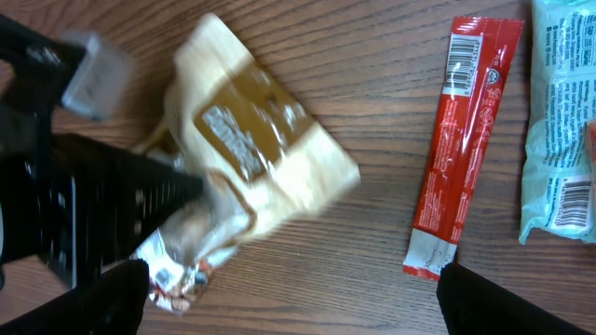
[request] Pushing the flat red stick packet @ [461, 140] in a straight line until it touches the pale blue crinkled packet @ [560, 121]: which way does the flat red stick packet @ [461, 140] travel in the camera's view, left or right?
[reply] right
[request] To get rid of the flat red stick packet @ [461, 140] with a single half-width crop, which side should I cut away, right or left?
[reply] right
